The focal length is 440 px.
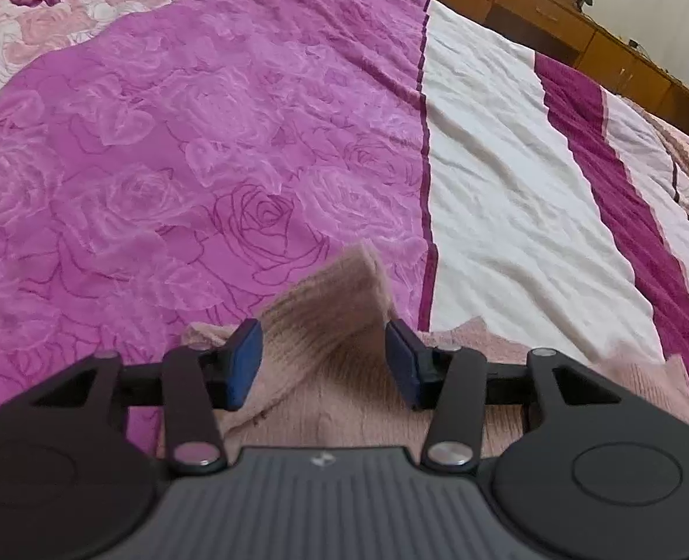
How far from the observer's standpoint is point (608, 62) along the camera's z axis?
1.899 m

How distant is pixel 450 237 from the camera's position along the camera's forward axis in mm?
367

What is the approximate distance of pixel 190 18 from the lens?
497 millimetres

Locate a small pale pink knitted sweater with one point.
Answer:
(323, 331)

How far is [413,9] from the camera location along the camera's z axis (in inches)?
31.10

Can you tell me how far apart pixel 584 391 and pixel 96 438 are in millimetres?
93

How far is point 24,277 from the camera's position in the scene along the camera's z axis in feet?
0.628

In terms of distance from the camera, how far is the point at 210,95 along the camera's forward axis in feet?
1.230

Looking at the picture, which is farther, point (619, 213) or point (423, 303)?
point (619, 213)

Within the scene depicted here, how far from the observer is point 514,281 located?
354 mm

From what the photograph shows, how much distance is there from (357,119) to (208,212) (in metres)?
0.247

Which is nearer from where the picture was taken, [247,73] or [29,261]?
[29,261]

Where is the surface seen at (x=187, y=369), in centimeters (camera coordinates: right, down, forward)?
(-3.4, 2.0, 8.8)

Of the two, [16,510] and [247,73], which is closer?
[16,510]

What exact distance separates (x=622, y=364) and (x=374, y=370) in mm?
235

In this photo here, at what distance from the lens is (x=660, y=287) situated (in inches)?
18.28

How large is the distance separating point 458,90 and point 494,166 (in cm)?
22.1

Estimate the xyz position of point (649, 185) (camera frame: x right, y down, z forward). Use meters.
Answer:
(0.623, -0.166, 0.708)
